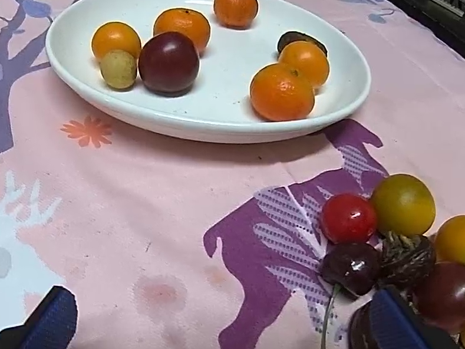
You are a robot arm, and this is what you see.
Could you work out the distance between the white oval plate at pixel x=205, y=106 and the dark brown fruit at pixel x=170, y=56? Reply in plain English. distance from the white oval plate at pixel x=205, y=106 to the dark brown fruit at pixel x=170, y=56 is roughly 4.2 cm
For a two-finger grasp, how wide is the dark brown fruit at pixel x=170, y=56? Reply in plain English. A gripper closing on the dark brown fruit at pixel x=170, y=56 needs an opening of about 4.0 cm.
